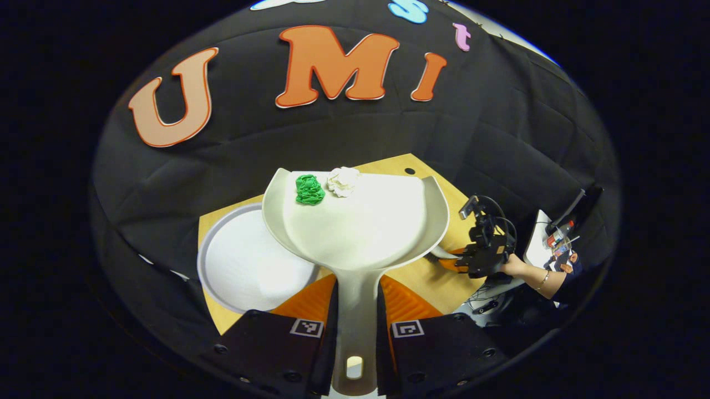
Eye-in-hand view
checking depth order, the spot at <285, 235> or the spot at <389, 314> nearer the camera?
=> the spot at <389, 314>
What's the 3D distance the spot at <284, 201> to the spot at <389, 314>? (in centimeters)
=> 15.8 cm
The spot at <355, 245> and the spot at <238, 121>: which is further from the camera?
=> the spot at <238, 121>
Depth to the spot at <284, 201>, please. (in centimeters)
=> 18.3 cm
